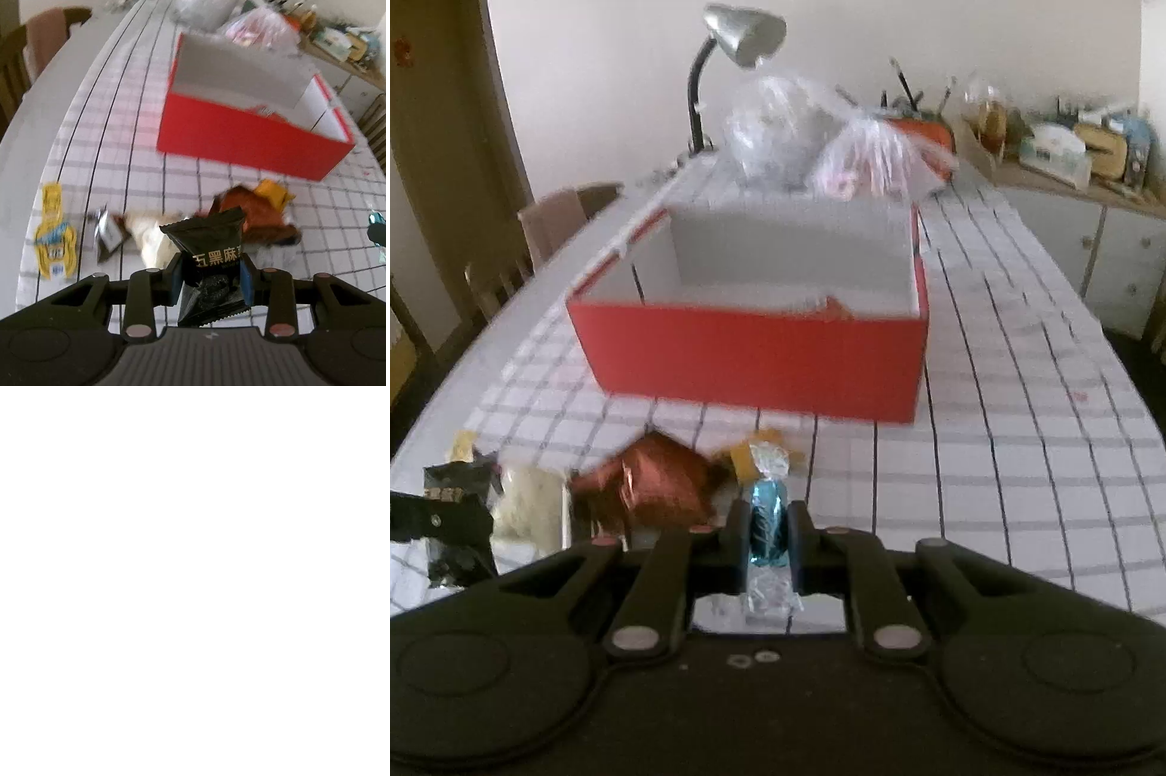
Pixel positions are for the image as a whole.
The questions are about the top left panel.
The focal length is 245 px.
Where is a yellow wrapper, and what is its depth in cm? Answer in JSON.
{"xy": [274, 191], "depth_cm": 33.2}
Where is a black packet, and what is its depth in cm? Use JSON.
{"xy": [210, 240], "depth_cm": 13.9}
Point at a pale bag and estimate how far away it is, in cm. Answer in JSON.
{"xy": [151, 240], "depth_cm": 22.7}
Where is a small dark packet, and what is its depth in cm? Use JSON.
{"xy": [107, 234], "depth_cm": 22.3}
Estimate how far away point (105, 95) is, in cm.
37.0
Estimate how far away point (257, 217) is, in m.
0.260
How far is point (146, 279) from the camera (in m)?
0.092
